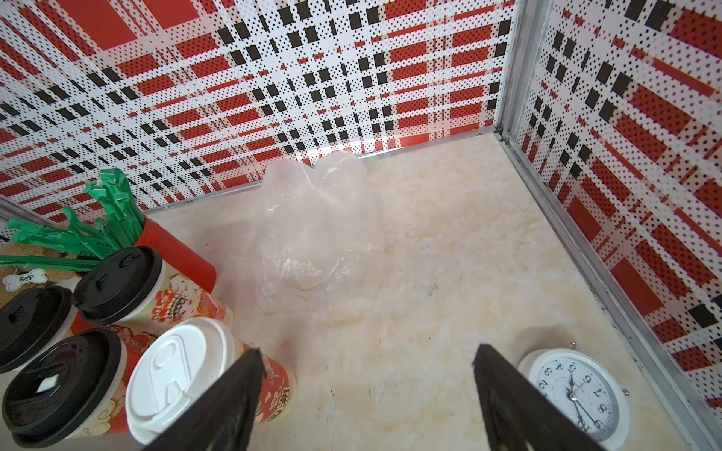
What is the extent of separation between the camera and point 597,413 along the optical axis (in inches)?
9.52

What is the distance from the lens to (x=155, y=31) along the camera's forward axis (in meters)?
0.41

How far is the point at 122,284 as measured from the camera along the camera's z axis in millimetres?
274

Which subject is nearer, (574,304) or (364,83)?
(574,304)

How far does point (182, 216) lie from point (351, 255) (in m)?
0.46

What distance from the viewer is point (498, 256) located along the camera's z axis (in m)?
0.39

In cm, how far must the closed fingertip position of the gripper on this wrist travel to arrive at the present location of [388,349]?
28.1

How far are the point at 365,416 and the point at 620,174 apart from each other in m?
0.44

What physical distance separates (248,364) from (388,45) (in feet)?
1.70

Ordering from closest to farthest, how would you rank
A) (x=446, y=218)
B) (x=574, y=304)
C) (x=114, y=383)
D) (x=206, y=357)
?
(x=206, y=357) → (x=114, y=383) → (x=574, y=304) → (x=446, y=218)

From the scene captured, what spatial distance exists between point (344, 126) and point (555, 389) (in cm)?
54.6

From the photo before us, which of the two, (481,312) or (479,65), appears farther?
(479,65)

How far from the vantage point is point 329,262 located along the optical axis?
1.472 ft

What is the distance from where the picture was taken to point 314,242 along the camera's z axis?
1.584ft

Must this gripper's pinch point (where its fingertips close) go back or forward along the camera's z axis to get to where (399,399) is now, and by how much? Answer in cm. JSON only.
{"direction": "forward", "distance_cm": 21.9}

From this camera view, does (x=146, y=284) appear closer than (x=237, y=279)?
Yes

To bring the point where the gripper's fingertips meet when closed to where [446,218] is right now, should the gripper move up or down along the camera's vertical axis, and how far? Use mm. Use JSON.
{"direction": "up", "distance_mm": 56}

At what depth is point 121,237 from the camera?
32.4 centimetres

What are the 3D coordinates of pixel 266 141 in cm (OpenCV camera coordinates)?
(-23.0, -17.6, 59.6)

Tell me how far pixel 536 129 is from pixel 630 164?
19.8 centimetres

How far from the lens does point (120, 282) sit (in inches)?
10.90

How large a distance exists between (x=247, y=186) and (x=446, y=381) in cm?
59.9

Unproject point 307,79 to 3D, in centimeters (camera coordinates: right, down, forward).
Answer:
(-11.0, -26.2, 49.9)

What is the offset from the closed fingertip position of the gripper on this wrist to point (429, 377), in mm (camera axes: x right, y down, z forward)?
(83, 134, 225)

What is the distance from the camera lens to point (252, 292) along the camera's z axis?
0.45 meters

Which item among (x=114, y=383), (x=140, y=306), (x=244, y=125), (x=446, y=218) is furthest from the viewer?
(x=244, y=125)

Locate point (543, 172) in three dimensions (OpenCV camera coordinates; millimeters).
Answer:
(354, -91, 499)
